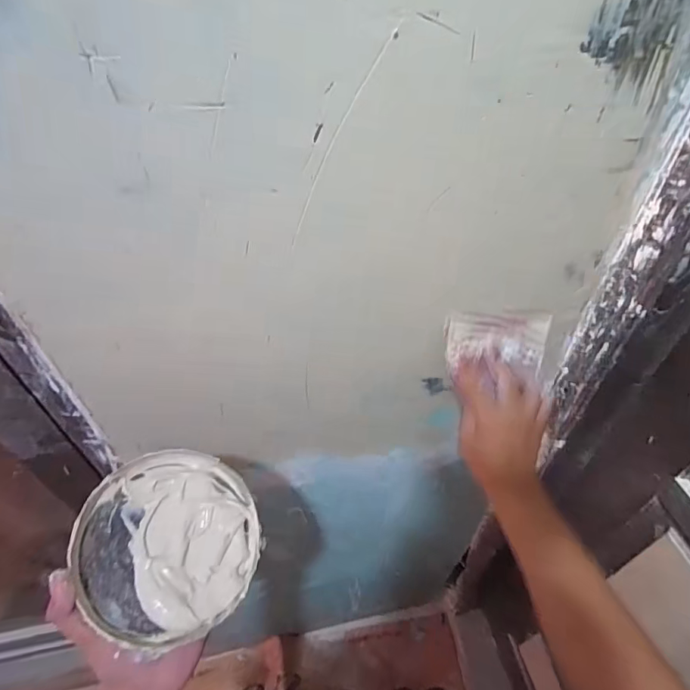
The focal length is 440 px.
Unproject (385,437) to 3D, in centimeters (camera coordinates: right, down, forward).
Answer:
(5.9, 13.3, 64.8)

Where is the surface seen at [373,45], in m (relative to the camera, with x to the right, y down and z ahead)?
(0.018, -0.195, 0.274)

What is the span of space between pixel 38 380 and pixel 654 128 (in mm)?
599

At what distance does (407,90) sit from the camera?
0.978ft

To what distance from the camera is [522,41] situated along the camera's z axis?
0.950 ft

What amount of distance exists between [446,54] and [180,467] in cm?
41.5

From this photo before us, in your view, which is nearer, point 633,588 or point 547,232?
point 547,232

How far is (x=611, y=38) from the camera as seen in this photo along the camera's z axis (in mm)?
296

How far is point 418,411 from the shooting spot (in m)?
0.617

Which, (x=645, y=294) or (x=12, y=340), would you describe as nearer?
(x=12, y=340)

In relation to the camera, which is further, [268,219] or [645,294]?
[645,294]

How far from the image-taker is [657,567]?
640 millimetres

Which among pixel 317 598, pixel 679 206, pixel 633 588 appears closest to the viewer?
pixel 679 206

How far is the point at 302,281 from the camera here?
396 millimetres

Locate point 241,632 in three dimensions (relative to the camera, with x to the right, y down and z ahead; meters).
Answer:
(-0.293, 0.810, 1.294)

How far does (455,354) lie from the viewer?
486 mm

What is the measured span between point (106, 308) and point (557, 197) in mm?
419

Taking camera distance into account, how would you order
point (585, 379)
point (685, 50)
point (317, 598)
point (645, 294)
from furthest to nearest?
point (317, 598)
point (585, 379)
point (645, 294)
point (685, 50)

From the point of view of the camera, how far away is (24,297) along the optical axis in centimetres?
36.1

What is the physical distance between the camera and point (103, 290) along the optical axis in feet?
1.252

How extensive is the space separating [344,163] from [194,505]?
0.329 m

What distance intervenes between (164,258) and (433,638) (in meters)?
1.346

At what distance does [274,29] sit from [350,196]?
0.125 metres
